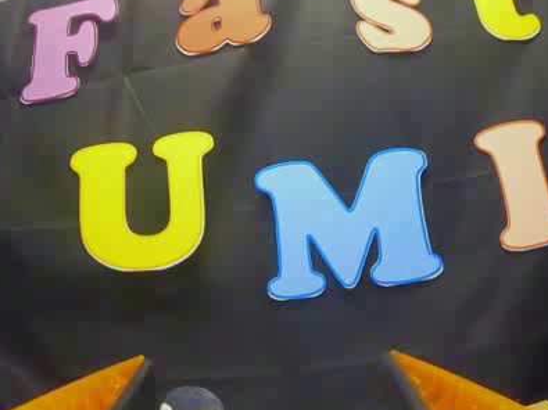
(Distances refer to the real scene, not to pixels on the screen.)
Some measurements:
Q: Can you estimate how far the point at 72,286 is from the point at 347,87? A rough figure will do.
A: About 0.78 meters.
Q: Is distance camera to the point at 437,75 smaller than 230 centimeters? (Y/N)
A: Y.
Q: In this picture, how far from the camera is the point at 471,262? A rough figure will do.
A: About 0.86 meters.
